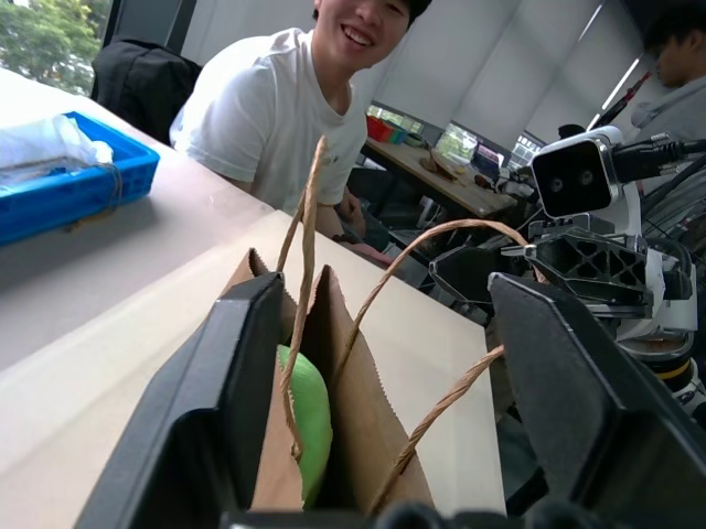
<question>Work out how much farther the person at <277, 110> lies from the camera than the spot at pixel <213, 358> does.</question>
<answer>~0.725 metres.</answer>
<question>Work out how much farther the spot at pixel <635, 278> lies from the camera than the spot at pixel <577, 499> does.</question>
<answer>~0.145 metres.</answer>
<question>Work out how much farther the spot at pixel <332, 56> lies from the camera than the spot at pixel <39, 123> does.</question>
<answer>~0.386 metres.</answer>
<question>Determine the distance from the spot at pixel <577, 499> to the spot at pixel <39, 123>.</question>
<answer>~0.499 metres.</answer>
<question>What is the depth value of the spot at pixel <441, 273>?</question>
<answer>~0.218 metres.</answer>
